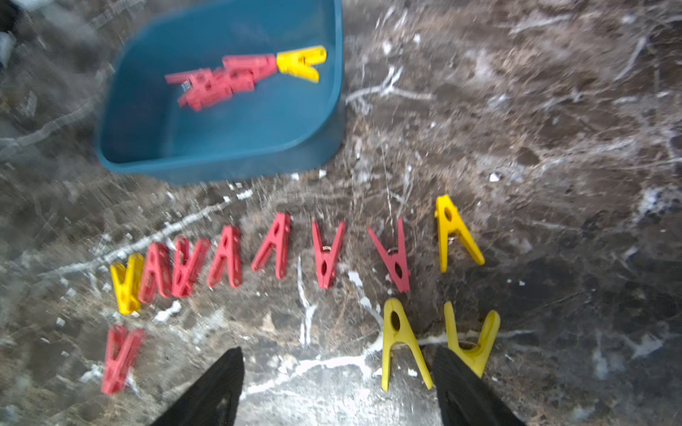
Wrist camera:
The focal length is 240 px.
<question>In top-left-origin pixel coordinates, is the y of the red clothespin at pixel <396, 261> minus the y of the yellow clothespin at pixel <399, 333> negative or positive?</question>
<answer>negative</answer>
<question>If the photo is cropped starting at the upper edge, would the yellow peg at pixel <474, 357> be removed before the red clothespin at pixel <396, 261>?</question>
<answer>no</answer>
